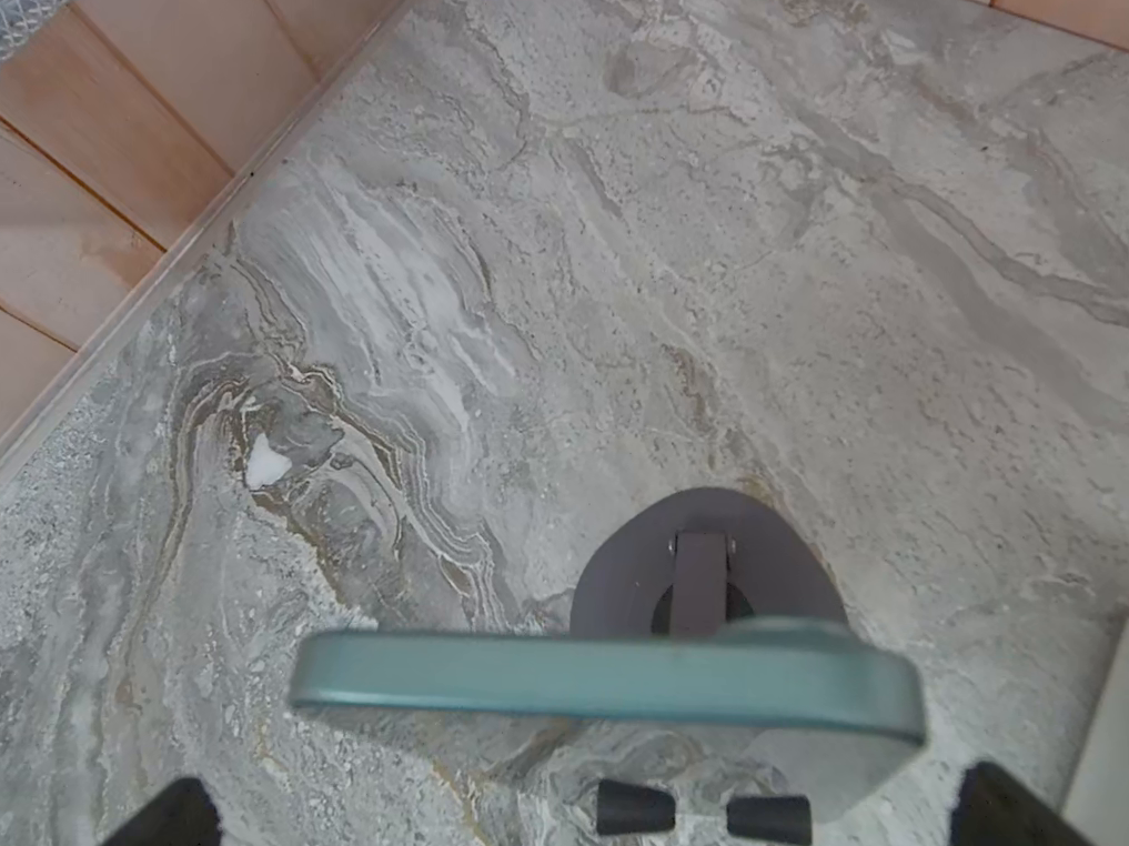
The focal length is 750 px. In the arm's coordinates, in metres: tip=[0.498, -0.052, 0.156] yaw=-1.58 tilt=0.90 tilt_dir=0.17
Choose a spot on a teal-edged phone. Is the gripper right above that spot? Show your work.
Teal-edged phone: pixel (607, 678)
Spot straight below the gripper: (679, 772)
Offset right in the image ≈ 0.009 m (measured in the arm's xy plane; from this camera angle, the point appears left of the landing spot)
Offset up in the image ≈ 0.013 m
Image right, in the arm's axes = (cos(yaw), sin(yaw)) = (cos(-1.58), sin(-1.58)) = (-0.009, -1.000)
Image up, in the arm's axes = (-sin(yaw), cos(yaw)) = (1.000, -0.009)
Move = offset right × image right + offset up × image up = 0.009 × (-0.009, -1.000) + 0.013 × (1.000, -0.009) = (0.013, -0.009) m
Goal = tip + move = (0.498, -0.052) + (0.013, -0.009) = (0.511, -0.061) m
Distance to move = √(0.013² + (-0.009)²) = 0.016 m
Lined up (within 0.02 m)? 0.016 < 0.02, so yes
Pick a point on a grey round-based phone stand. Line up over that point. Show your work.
Grey round-based phone stand: pixel (691, 551)
Spot straight below the gripper: (679, 772)
Offset right in the image ≈ 0.008 m
Offset up in the image ≈ 0.057 m
Image right, in the arm's axes = (cos(yaw), sin(yaw)) = (cos(-1.58), sin(-1.58)) = (-0.009, -1.000)
Image up, in the arm's axes = (-sin(yaw), cos(yaw)) = (1.000, -0.009)
Move = offset right × image right + offset up × image up = 0.008 × (-0.009, -1.000) + 0.057 × (1.000, -0.009) = (0.057, -0.009) m
Goal = tip + move = (0.498, -0.052) + (0.057, -0.009) = (0.555, -0.061) m
Distance to move = √(0.057² + (-0.009)²) = 0.058 m
Lined up before moving (within 0.02 m)? 0.058 ≥ 0.02, so no
